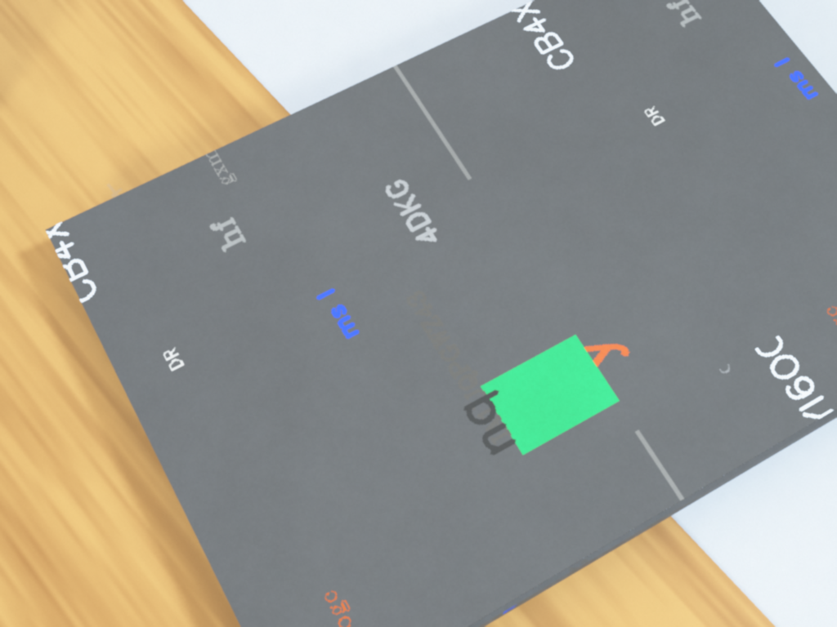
[INFO] depth at the spot at pixel x=188, y=115: 266 mm
[INFO] d(the spot at pixel x=188, y=115, the spot at pixel x=480, y=504): 118 mm
[INFO] camera range to the spot at pixel x=791, y=139: 254 mm
[INFO] depth of the spot at pixel x=480, y=504: 221 mm
[INFO] the spot at pixel x=791, y=139 ↔ the spot at pixel x=381, y=410 distance: 114 mm
[INFO] range to the spot at pixel x=602, y=267: 241 mm
[INFO] the spot at pixel x=803, y=387 → the spot at pixel x=534, y=198 length: 70 mm
